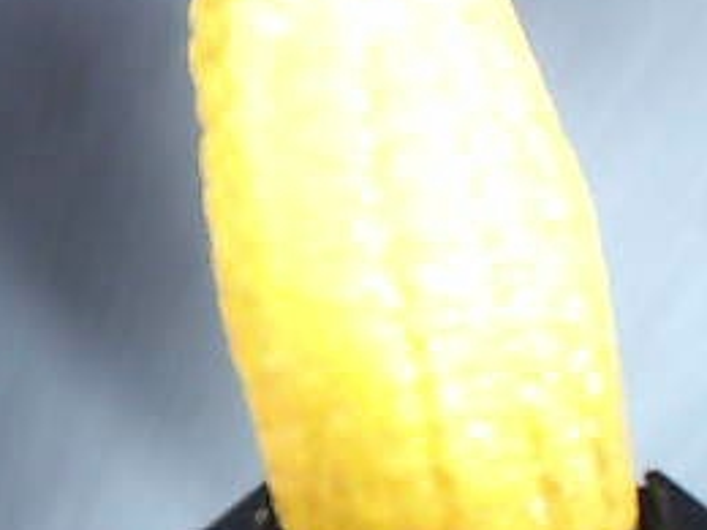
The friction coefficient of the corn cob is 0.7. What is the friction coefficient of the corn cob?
The friction coefficient of the corn cob is 0.7.
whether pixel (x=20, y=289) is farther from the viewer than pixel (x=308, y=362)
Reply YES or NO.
YES
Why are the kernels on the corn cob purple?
The kernels aren't purple; they are yellow.
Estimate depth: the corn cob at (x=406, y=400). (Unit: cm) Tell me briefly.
Maybe 10 centimeters.
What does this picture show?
It shows a close-up of a bright yellow corn cob in front of a blurry grey surface, with dark gripper parts at the bottom edge.
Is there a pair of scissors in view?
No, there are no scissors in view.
